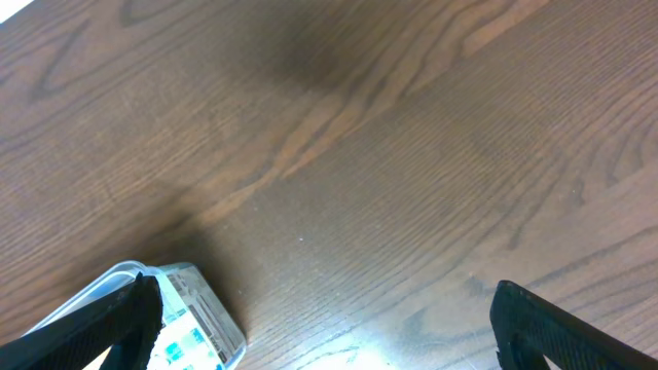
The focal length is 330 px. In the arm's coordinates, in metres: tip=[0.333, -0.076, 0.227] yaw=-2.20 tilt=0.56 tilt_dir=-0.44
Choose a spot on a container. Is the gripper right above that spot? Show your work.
Container: at (199, 343)
Where the gripper would land: (354, 247)
Error right in the image ≈ -0.125 m
Error up in the image ≈ -0.077 m
Image right, in the arm's axes = (cos(yaw), sin(yaw)) = (cos(-2.20), sin(-2.20)) = (-0.589, -0.808)
Image up, in the arm's axes = (-sin(yaw), cos(yaw)) = (0.808, -0.589)
Move = error right × image right + error up × image up = -0.125 × (-0.589, -0.808) + (-0.077) × (0.808, -0.589) = (0.011, 0.146) m
Goal = tip + move = (0.333, -0.076) + (0.011, 0.146) = (0.344, 0.070) m
Length of the move = √(0.011² + 0.146²) = 0.146 m
Lined up (within 0.02 m)? 0.146 ≥ 0.02, so no
